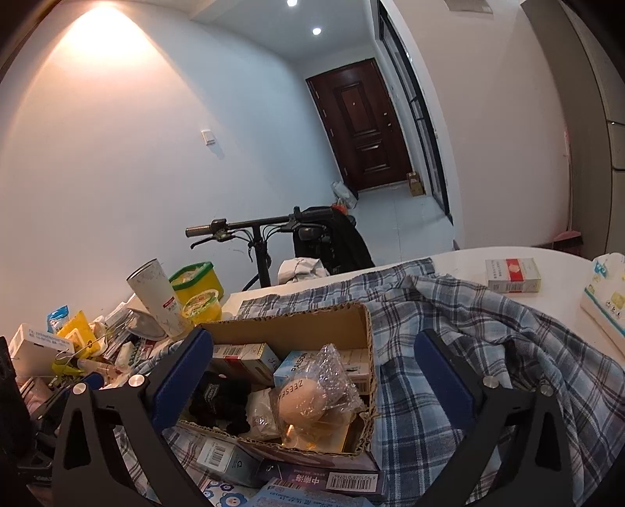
| relative depth the box at [300, 332] wrt the sponge bag at [313, 390] | 8 cm |
| the shirt at [488, 351] camera range | 17 cm |
| depth to the spot at pixel [379, 69] | 272 cm |
| estimated 3D distance, the box at [300, 332] to the sponge bag at [313, 390] | 9 cm |
| camera-to-spot at pixel [289, 399] distance | 15 cm |
| camera range to the spot at pixel [191, 135] | 104 cm |
